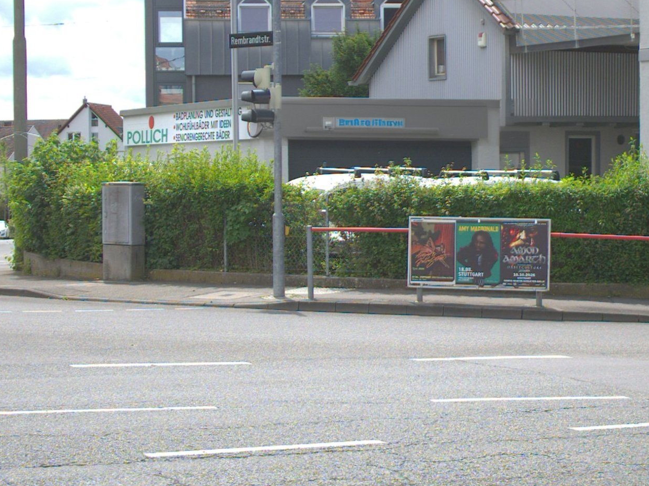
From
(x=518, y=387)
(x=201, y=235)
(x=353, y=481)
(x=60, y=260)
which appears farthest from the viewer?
(x=60, y=260)

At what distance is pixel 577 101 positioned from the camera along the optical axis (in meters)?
37.7

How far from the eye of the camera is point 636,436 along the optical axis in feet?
35.9

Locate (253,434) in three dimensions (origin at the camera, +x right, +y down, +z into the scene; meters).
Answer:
(-0.42, 1.12, 10.56)

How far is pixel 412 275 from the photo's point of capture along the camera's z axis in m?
25.4

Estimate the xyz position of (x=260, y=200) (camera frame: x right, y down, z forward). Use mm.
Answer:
(-956, -632, 26874)

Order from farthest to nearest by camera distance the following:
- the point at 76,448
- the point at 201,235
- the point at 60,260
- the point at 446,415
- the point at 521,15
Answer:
the point at 521,15 → the point at 60,260 → the point at 201,235 → the point at 446,415 → the point at 76,448

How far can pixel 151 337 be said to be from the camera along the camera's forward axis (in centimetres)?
1824

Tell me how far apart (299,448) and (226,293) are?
50.3 ft

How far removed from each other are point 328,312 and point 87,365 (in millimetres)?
8425

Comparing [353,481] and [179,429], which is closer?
[353,481]

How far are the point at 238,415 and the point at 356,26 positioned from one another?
1990 inches

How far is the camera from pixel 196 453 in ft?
32.3

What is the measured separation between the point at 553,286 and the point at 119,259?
921 cm

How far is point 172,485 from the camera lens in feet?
29.0

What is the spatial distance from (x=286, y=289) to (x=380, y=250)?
147cm

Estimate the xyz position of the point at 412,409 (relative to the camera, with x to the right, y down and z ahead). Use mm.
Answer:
(593, 1112, 12031)

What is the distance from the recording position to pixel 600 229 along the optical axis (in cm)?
2432

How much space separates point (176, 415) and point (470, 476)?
2.55m

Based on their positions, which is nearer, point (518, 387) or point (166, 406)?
point (166, 406)

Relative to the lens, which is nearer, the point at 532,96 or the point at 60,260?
the point at 60,260

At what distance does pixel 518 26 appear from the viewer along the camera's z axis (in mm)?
36578

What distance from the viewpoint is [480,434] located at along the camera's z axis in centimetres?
1083
